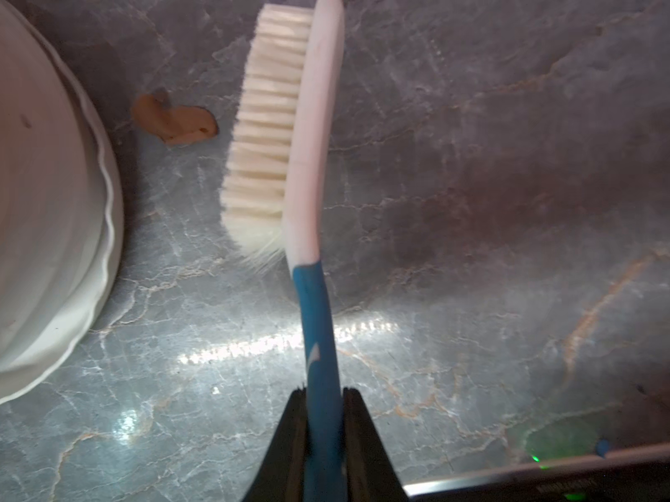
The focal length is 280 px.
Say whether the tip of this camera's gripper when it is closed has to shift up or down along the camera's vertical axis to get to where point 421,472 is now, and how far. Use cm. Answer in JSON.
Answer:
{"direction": "down", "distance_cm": 7.8}

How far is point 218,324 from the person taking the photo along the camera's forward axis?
0.17 m

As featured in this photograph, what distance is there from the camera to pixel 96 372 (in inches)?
6.57

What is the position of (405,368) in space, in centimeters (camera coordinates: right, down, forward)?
(4.1, 6.5, 17.0)

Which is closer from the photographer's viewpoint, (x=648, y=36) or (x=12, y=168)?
(x=12, y=168)

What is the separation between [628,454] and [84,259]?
1.137 feet

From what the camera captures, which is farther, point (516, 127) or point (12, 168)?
point (516, 127)

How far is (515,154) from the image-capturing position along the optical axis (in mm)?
157

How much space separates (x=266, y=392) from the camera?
17.0 centimetres

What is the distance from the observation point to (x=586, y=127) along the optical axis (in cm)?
15.6

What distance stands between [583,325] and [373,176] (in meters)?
0.14

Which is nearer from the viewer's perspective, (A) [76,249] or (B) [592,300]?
(A) [76,249]

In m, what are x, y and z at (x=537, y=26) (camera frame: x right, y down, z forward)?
(0.105, -0.109, 0.150)

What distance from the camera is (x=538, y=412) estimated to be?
0.574ft

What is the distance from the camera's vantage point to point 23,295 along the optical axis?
0.11 m

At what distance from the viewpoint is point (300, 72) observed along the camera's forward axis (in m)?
0.10

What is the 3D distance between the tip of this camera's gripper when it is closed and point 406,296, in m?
0.09

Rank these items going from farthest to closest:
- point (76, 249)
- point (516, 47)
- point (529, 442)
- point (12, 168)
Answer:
1. point (529, 442)
2. point (516, 47)
3. point (76, 249)
4. point (12, 168)

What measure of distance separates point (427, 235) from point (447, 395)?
0.09 meters

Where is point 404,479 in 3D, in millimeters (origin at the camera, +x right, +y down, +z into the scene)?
(43, 132, 179)

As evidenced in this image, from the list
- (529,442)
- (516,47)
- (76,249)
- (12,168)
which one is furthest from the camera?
(529,442)

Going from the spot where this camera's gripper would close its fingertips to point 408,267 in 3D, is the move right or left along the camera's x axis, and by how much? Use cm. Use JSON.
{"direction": "right", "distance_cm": 4.5}

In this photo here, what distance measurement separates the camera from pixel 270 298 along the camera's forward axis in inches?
6.45

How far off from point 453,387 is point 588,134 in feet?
0.49

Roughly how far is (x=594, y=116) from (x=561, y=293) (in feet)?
0.30

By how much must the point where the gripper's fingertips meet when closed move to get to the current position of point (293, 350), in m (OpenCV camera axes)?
(-0.021, 0.006, 0.072)
